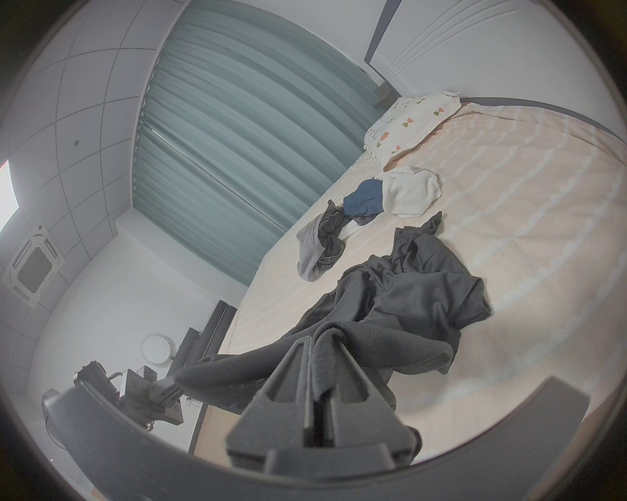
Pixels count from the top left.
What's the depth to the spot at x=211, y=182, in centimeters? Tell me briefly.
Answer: The spot at x=211, y=182 appears at a camera distance of 171.2 centimeters.
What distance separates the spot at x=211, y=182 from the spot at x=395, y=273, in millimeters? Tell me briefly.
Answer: The spot at x=211, y=182 and the spot at x=395, y=273 are 2134 millimeters apart.
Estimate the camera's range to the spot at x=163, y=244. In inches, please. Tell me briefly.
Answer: The z-distance from the camera to the spot at x=163, y=244 is 90.4 inches.
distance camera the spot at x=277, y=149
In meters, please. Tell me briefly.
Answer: The spot at x=277, y=149 has a depth from the camera of 1.425 meters.
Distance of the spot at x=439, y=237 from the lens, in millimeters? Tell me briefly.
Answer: The distance between the lens and the spot at x=439, y=237 is 273 millimeters.
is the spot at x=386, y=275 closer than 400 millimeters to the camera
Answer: Yes.
